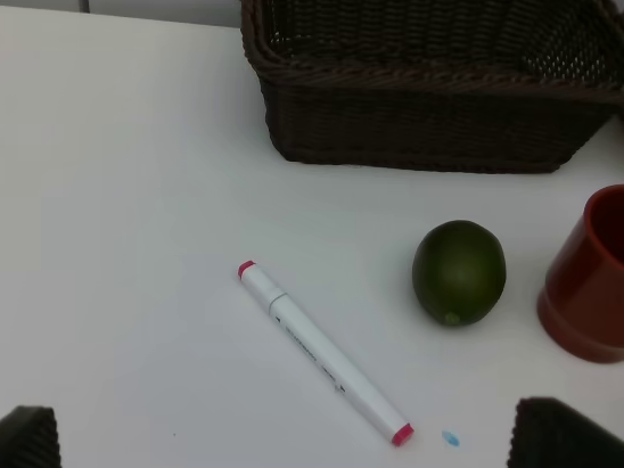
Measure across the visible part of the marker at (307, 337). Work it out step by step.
Real size ~ 15.8 cm
Endpoints: (241, 267), (406, 441)
Size in the image = sqrt((406 - 241)**2 + (441 - 267)**2) = 240 px
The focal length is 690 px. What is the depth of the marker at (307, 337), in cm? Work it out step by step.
Distance from the camera = focal length * real size / size in the image = 690 * 15.8 / 240 = 45.4 cm
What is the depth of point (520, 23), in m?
0.643
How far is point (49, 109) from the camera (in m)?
0.574
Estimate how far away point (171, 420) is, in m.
0.415
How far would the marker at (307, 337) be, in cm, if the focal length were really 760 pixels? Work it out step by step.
Distance from the camera = focal length * real size / size in the image = 760 * 15.8 / 240 = 50.0 cm
